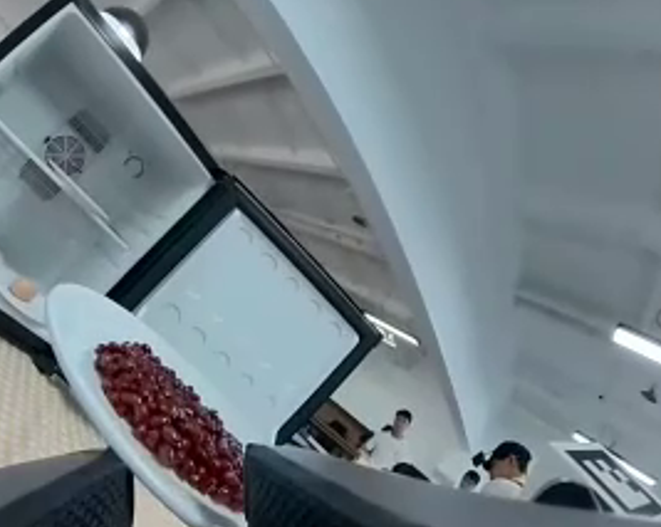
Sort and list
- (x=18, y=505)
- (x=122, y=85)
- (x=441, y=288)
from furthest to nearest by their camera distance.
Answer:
(x=441, y=288) > (x=122, y=85) > (x=18, y=505)

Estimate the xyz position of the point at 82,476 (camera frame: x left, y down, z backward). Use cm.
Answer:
(5.8, 5.6, -7.2)

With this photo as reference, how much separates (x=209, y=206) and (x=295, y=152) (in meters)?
4.17

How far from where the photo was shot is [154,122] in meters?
0.56

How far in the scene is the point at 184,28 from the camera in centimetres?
373.6

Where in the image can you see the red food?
[169, 424]

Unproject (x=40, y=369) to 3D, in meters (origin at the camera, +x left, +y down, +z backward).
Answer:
(0.473, 0.192, -0.488)

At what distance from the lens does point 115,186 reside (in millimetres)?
685

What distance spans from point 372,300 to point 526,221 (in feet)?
7.69

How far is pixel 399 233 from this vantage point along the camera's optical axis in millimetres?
2497

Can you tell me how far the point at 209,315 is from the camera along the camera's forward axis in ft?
1.98

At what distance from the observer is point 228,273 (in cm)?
61.7

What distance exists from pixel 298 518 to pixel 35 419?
506 millimetres

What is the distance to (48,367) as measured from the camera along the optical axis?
1.613 ft

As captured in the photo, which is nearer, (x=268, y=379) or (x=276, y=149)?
(x=268, y=379)

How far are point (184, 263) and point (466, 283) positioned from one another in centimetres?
318.4

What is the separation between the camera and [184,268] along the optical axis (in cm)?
57.9

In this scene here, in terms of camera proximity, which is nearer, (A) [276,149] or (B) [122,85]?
(B) [122,85]
